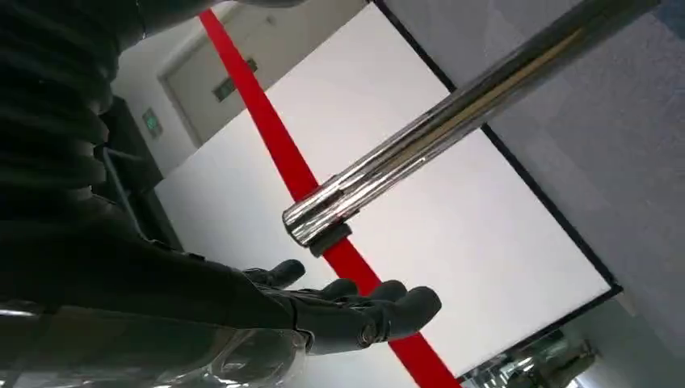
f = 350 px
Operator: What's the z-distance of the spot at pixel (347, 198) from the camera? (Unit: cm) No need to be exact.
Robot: Approx. 52 cm.
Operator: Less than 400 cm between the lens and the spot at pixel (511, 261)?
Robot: Yes.
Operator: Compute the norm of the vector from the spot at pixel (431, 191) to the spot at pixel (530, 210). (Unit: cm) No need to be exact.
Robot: Approx. 81 cm.
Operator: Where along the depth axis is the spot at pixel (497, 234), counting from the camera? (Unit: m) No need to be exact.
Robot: Approx. 2.94 m.
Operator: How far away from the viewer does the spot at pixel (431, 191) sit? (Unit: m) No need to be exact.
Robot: Approx. 3.14 m.
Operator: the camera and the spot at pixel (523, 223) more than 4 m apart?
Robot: No.
